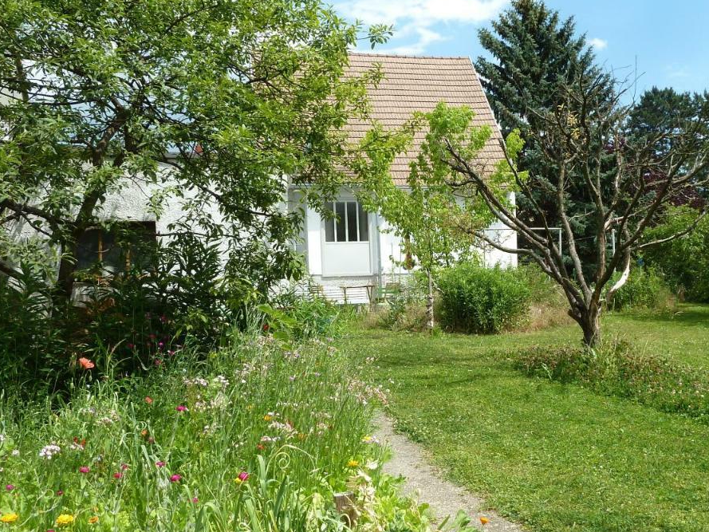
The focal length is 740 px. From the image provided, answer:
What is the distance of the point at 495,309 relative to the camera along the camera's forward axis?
54.2ft

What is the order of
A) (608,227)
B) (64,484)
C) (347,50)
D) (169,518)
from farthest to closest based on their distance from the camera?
(608,227)
(347,50)
(64,484)
(169,518)

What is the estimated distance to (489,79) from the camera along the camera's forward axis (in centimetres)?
2925

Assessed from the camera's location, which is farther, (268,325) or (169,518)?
(268,325)

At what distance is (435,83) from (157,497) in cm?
2325

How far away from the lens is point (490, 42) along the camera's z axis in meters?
28.8

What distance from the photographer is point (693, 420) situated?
769 centimetres

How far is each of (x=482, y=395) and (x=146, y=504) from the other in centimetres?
642

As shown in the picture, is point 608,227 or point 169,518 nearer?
point 169,518

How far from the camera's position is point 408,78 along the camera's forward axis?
25457 millimetres

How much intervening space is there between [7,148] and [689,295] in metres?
23.5

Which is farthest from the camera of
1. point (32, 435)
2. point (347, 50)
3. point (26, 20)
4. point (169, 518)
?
point (347, 50)

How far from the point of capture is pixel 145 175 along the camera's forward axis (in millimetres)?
7100

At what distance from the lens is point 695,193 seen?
32523mm

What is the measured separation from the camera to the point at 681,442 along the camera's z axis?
6.91 meters

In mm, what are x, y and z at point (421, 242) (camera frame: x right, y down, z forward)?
(1503, -516, 16596)

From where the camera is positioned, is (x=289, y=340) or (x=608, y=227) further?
(x=608, y=227)

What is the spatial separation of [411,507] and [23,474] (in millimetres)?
2211

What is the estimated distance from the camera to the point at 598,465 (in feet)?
20.5

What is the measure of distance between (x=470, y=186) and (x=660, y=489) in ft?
33.2

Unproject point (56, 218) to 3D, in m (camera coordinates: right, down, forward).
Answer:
(-2.99, -0.48, 7.69)

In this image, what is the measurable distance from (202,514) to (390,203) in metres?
12.5

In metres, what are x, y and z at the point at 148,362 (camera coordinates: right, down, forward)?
(-2.08, 0.98, 7.67)
